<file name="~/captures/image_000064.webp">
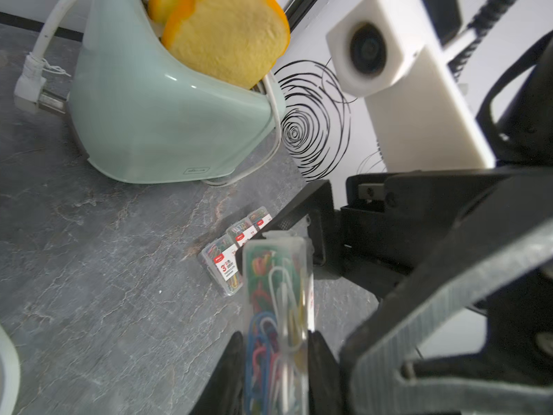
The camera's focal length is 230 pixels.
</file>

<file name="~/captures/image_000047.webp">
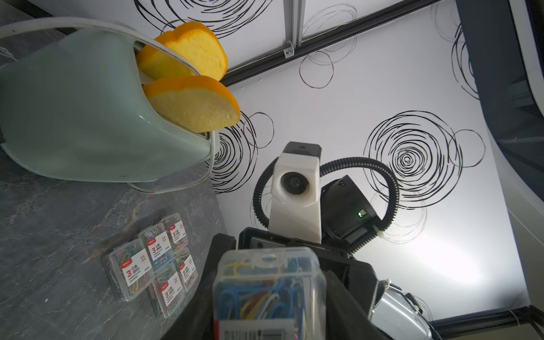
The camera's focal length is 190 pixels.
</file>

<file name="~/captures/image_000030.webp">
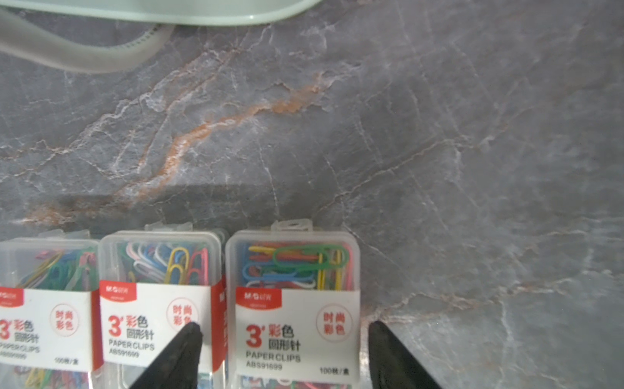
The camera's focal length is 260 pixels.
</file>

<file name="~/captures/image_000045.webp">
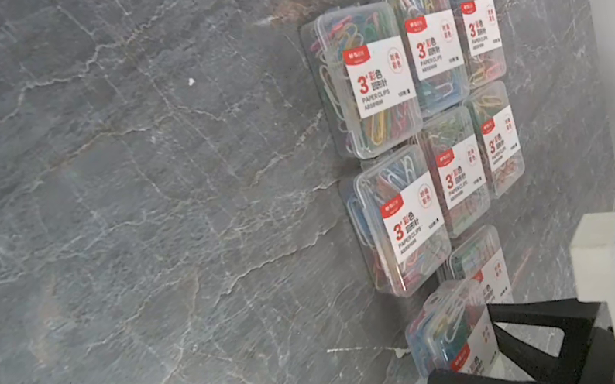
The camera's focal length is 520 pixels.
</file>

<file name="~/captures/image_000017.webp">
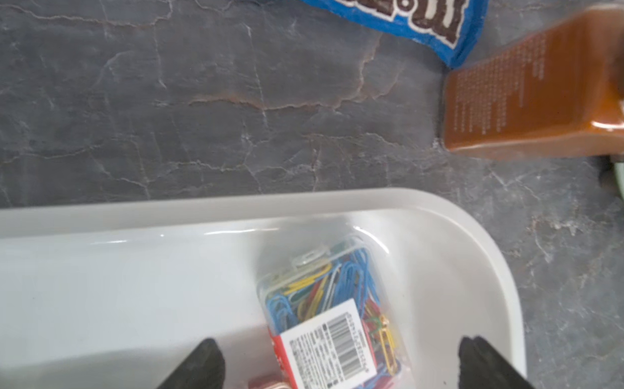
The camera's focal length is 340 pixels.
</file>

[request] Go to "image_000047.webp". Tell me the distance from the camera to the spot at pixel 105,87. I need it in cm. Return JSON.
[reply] {"answer_cm": 18.3}
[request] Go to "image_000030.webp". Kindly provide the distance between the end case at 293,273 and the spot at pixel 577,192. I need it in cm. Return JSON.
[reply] {"answer_cm": 11.7}
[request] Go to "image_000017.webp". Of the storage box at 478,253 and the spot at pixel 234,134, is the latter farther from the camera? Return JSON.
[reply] {"answer": true}
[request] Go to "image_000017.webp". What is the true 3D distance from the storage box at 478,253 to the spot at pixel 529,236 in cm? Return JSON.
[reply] {"answer_cm": 10.4}
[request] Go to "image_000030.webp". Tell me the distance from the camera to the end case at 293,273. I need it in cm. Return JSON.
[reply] {"answer_cm": 9.7}
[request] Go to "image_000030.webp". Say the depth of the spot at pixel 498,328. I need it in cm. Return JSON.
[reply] {"answer_cm": 12.1}
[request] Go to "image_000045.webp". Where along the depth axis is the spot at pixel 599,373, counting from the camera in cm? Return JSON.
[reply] {"answer_cm": 22.0}
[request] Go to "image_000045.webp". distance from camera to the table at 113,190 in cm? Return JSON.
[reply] {"answer_cm": 22.2}
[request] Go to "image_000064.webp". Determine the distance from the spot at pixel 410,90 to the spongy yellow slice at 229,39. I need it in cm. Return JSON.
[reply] {"answer_cm": 17.2}
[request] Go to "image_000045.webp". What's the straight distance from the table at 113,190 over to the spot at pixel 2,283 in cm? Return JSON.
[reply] {"answer_cm": 4.3}
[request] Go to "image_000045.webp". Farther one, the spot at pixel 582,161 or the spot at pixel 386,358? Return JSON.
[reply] {"answer": "spot at pixel 582,161"}
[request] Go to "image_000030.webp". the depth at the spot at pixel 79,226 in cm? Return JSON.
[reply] {"answer_cm": 12.2}
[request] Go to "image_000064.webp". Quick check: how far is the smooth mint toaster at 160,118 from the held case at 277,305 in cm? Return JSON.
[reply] {"answer_cm": 21.2}
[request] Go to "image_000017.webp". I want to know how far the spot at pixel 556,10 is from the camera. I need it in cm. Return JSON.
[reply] {"answer_cm": 19.2}
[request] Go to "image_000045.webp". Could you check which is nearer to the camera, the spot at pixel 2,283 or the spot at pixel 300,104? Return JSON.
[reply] {"answer": "spot at pixel 2,283"}
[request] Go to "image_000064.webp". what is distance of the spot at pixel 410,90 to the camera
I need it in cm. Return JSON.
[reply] {"answer_cm": 10.3}
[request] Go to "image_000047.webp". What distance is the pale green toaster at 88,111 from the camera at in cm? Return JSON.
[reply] {"answer_cm": 18.6}
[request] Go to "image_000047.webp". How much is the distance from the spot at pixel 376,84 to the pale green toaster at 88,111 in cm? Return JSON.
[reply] {"answer_cm": 76.8}
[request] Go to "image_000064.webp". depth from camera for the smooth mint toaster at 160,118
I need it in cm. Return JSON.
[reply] {"answer_cm": 22.2}
